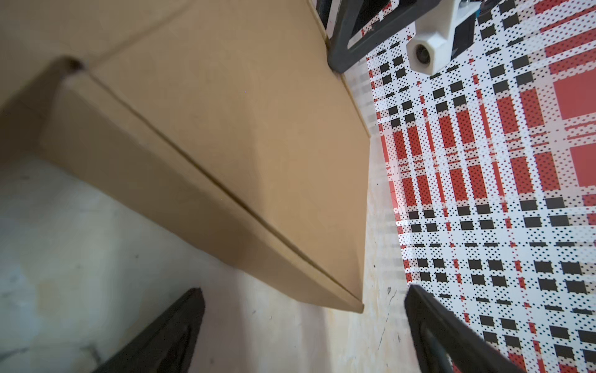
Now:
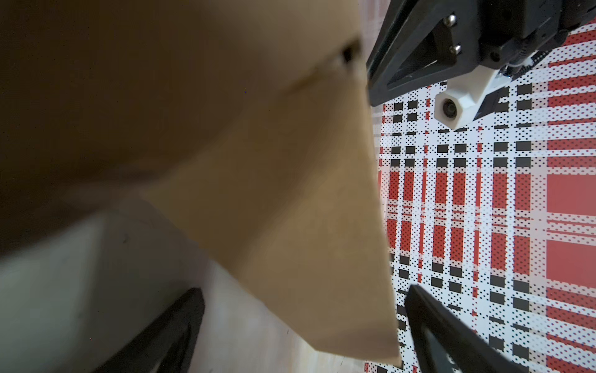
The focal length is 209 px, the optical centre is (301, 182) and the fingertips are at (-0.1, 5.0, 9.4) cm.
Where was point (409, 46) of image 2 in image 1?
out of view
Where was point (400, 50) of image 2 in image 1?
[351, 3]
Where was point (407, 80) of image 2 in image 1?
[370, 35]
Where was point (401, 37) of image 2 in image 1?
out of view
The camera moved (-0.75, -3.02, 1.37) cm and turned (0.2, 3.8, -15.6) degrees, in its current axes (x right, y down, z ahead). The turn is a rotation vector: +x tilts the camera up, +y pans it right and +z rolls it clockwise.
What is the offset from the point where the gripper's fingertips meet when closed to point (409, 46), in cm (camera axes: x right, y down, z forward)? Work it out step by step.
In image 1: out of view, so can't triangulate
Depth ~ 14.0 cm
Right of the camera ~ 7.2 cm
Down from the camera ~ -8.5 cm
From the fingertips = (right, down, depth) - fingertips = (7.2, -8.5, 14.0) - (-0.1, 5.0, 9.4) = (7.3, -13.5, 4.6) cm
Would closing now pinch that exact spot? no
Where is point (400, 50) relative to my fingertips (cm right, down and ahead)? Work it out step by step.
In image 1: (351, 3)
Lens distortion: small, but non-square pixels can throw off triangulation
Depth ~ 14.1 cm
Right of the camera ~ 6.7 cm
Down from the camera ~ -8.3 cm
From the fingertips = (right, down, depth) - fingertips = (6.7, -8.3, 14.1) - (-0.1, 5.0, 9.4) = (6.8, -13.3, 4.7) cm
Would closing now pinch that exact spot? no
